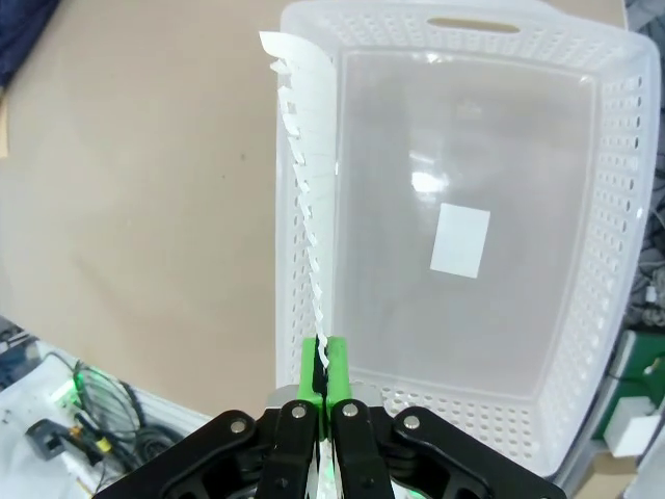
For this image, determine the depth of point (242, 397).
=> About 37.7 cm
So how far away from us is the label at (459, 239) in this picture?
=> About 25.9 cm
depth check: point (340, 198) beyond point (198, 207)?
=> No
